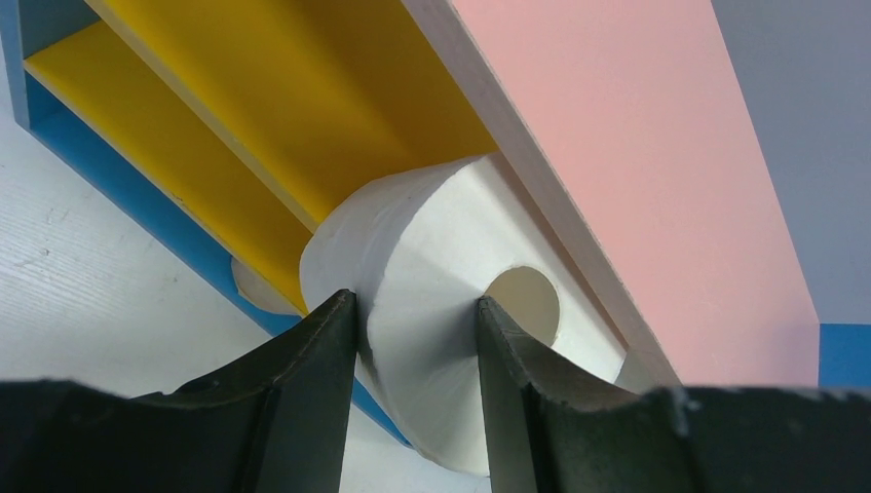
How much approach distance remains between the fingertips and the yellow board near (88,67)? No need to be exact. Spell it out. seven inches
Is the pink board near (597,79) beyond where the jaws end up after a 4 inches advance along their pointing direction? no
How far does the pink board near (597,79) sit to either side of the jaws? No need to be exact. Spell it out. right by two inches
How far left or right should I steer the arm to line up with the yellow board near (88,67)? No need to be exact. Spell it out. left by eight inches
